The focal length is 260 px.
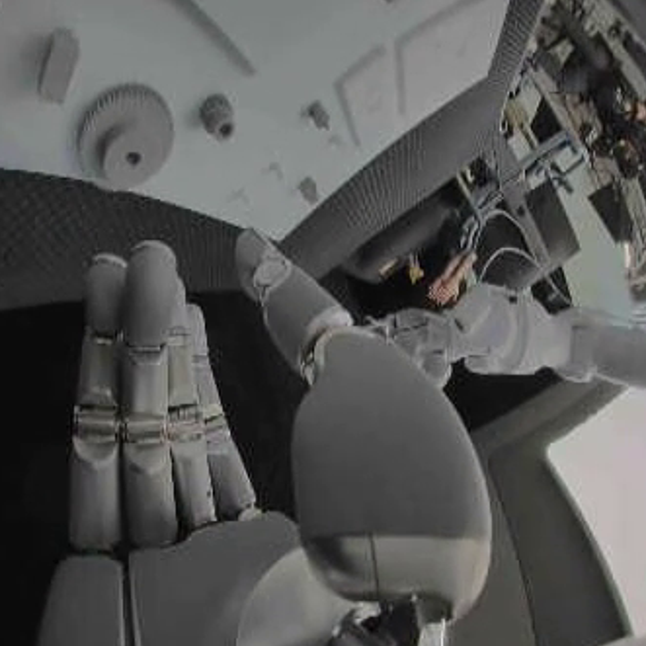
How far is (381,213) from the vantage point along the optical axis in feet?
1.995

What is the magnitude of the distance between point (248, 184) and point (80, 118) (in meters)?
0.171

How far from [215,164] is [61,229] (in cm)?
13.4

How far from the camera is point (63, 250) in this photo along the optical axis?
0.141 m

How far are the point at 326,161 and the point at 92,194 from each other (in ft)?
0.812

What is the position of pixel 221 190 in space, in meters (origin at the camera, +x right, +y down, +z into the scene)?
(-0.092, -0.105, 0.230)

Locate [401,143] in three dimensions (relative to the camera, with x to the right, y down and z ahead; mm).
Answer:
(123, -213, 364)

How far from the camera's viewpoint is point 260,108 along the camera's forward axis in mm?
180

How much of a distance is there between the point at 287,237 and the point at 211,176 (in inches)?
8.85

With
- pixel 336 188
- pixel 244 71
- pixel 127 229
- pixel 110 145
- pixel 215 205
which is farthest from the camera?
pixel 336 188

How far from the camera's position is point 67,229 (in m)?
0.133

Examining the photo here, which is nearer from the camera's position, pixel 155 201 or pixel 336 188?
pixel 155 201

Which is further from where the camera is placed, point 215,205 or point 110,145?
point 215,205

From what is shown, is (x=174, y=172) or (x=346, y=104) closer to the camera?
(x=174, y=172)

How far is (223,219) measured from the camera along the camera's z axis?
271 mm

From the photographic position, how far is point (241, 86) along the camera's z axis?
153 millimetres

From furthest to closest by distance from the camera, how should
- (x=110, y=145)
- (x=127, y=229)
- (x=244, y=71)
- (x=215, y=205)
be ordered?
(x=215, y=205) → (x=127, y=229) → (x=244, y=71) → (x=110, y=145)

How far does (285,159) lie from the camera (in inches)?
9.96

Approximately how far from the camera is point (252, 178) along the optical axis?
0.805ft

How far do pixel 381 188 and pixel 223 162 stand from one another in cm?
34.9

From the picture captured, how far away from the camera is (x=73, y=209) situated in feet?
0.419

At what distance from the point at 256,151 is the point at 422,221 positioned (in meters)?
1.351

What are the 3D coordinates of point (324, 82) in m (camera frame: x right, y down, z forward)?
(0.010, -0.162, 0.193)
